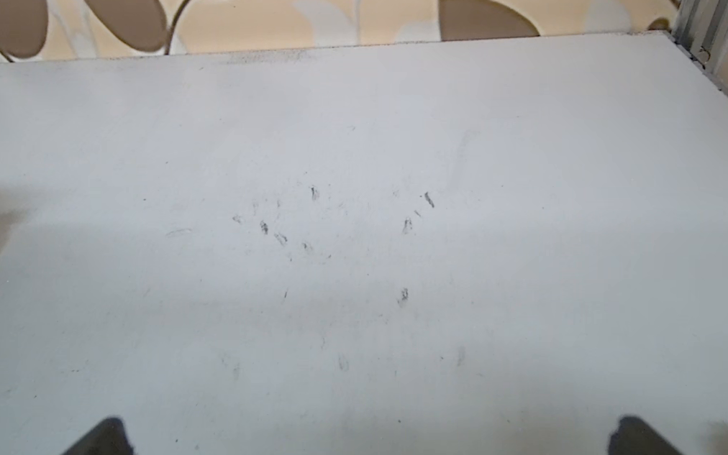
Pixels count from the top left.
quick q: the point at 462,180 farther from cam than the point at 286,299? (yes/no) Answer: yes
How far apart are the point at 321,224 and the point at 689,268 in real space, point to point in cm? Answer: about 19.5 cm
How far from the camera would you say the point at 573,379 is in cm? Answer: about 21.4 cm
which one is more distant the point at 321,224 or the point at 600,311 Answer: the point at 321,224
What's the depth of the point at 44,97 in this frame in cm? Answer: about 42.8 cm
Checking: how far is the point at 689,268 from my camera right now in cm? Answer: about 25.2 cm
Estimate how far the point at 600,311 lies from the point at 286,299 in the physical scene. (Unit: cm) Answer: about 15.3 cm
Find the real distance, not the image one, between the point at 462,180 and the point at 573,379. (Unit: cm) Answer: about 13.1 cm
